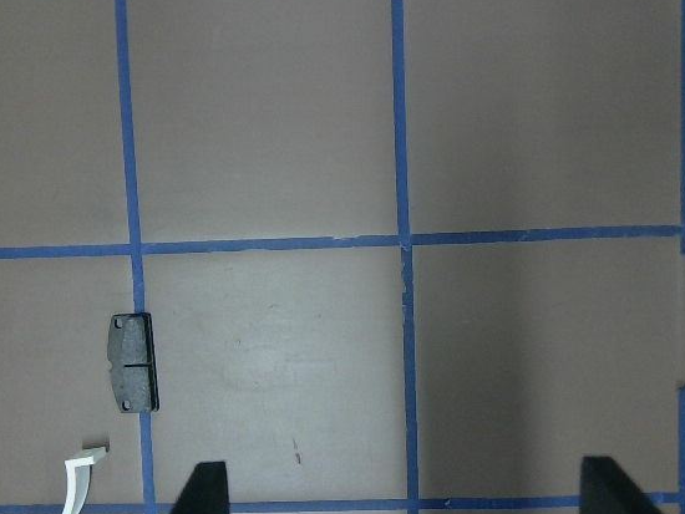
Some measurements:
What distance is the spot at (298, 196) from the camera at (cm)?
Roughly 51.1 cm.
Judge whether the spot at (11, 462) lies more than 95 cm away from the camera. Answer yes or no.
no
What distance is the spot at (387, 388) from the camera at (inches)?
That's 20.3 in.
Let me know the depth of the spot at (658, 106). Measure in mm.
About 490 mm.
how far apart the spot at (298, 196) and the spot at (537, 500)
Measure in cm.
approx 34.7 cm
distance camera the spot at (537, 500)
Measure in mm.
Roughly 512 mm.
